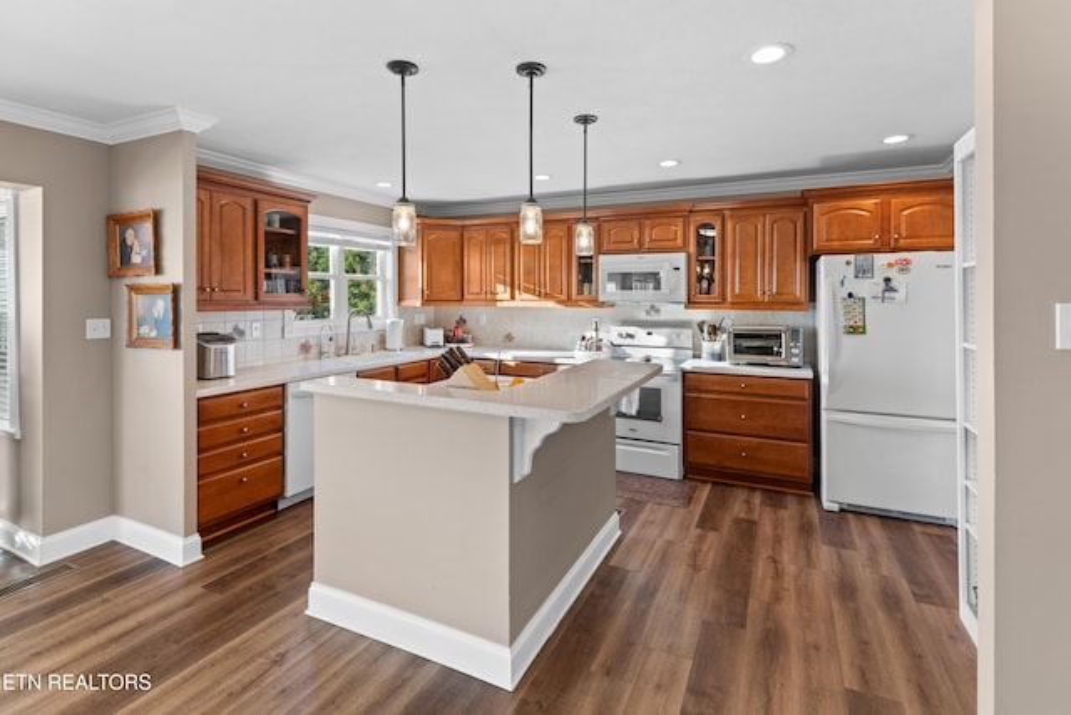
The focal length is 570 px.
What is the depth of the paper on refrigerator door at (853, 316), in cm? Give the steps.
Edges: (851, 292), (852, 335)
True size ≈ 27.8 cm
Size in the image = √((852 − 851)² + (335 − 292)²) = 43 px
Distance = focal length × true size / size in the image = 570 × 27.8 / 43 = 368.5 cm
